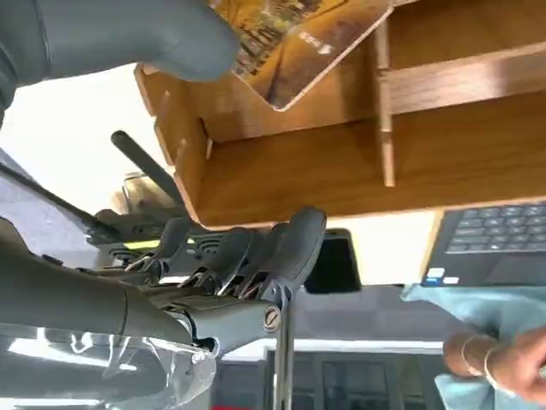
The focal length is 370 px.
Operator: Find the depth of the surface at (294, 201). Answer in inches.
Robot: 7.3
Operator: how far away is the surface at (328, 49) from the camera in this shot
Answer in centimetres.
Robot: 13.3
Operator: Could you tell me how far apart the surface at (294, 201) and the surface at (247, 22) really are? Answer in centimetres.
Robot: 8.4
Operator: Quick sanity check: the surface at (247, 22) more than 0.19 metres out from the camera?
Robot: no
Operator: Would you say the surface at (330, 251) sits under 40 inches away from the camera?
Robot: yes
